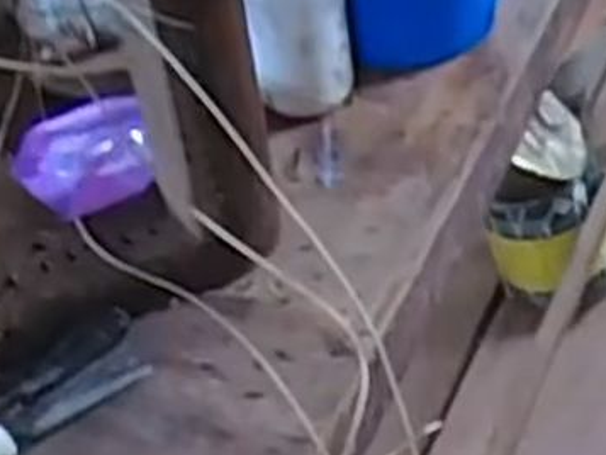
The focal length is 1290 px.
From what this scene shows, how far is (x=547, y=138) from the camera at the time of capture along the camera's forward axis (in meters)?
1.42

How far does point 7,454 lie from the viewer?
735 mm

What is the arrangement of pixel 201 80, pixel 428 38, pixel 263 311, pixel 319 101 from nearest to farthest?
pixel 201 80, pixel 263 311, pixel 319 101, pixel 428 38

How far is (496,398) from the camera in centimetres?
152.1

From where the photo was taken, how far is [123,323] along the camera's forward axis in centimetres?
78.1

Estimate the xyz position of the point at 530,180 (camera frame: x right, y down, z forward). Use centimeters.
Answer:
(25.4, -5.2, 143.5)

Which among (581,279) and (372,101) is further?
(581,279)

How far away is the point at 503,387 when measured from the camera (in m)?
1.52

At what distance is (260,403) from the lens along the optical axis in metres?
0.75

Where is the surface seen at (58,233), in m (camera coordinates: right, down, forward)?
(-0.150, 0.004, 0.797)

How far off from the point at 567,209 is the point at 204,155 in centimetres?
80.8

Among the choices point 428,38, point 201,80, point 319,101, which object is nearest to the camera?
point 201,80

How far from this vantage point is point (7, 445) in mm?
735

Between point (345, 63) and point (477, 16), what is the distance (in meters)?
0.24

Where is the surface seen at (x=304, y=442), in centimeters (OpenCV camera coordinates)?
(0.1, 11.9, 72.2)

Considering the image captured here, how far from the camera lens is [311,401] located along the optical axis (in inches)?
28.85

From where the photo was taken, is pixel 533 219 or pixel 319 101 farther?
pixel 533 219

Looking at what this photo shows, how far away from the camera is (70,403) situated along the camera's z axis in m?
0.76

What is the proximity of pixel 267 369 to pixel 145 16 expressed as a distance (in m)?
0.22

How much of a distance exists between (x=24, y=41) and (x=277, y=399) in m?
0.41

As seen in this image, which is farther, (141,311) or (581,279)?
(581,279)

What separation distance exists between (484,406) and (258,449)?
2.711 ft

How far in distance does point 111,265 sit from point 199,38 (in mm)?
173
